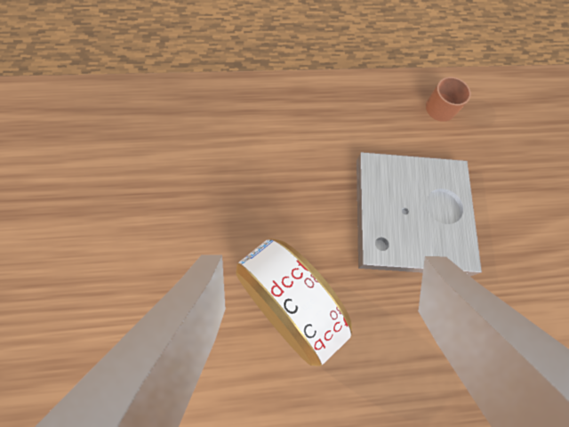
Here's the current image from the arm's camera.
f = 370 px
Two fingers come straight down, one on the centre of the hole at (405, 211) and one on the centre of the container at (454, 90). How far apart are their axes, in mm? Approximately 127 millimeters
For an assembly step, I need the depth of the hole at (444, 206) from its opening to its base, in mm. Approximately 6 millimeters
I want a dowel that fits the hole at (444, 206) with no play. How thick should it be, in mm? Approximately 32 millimeters
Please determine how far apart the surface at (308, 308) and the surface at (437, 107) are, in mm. Approximately 242 millimeters
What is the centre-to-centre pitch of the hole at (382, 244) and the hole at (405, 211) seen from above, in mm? Approximately 36 millimeters
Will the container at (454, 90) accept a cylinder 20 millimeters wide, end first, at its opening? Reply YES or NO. YES
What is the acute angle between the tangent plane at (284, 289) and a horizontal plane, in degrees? Approximately 8°
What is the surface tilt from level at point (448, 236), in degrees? Approximately 0°
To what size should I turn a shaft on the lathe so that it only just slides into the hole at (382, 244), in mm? Approximately 11 millimeters
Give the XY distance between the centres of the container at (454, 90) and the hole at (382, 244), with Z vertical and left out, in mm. Approximately 162 millimeters
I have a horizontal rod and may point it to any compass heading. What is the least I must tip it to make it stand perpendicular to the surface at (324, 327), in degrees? Approximately 54°
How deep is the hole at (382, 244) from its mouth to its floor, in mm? Approximately 8 millimeters
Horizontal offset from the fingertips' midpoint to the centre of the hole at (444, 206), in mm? Approximately 160 millimeters
